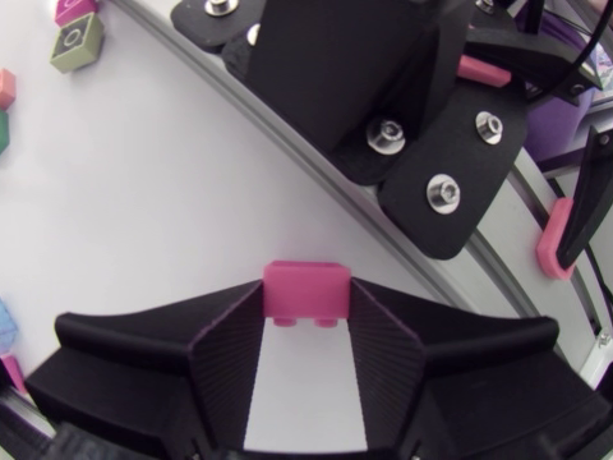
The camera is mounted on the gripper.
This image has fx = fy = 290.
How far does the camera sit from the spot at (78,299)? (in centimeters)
12.5

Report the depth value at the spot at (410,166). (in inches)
3.8

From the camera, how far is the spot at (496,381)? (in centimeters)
3.7

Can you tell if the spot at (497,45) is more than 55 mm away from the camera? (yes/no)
yes

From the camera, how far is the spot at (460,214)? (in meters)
0.096

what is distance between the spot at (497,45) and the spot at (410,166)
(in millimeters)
68

